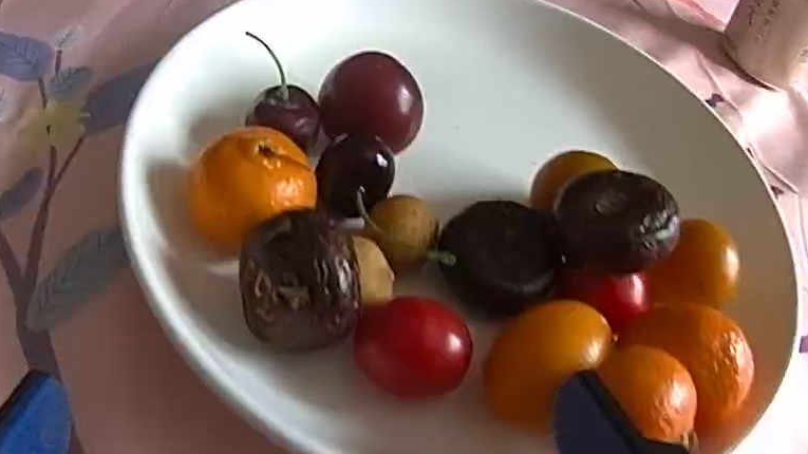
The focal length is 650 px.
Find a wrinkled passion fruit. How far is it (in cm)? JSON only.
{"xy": [299, 284], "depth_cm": 16.7}
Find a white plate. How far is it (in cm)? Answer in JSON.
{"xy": [517, 75], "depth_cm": 29.3}
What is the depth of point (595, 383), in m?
0.104
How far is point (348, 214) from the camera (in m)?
0.211
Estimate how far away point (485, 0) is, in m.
0.300
